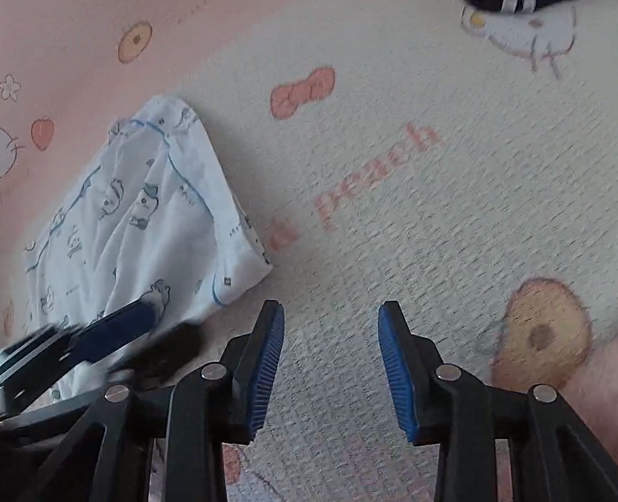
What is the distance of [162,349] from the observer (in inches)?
8.25

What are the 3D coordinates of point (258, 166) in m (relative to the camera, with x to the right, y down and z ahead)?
(-0.034, -0.057, 0.217)

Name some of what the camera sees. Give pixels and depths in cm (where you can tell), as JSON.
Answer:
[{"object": "cartoon-print bedspread", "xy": [437, 199]}, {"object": "white printed garment", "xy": [137, 220], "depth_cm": 23.0}]

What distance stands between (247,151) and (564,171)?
20.6 centimetres

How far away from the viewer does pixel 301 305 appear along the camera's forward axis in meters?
0.185

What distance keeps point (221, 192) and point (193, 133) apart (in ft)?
0.229

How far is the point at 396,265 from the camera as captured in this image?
0.168 metres

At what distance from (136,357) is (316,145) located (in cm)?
19.5

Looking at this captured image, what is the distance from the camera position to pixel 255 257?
0.179 metres

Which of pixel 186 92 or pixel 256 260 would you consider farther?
pixel 186 92

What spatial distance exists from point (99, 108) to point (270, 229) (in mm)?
338

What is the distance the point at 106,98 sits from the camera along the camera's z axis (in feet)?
1.113

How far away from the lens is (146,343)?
0.209 m

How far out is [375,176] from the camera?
0.599 feet

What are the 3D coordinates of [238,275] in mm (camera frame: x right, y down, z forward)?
(-40, 14, 182)

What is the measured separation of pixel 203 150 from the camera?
8.71 inches
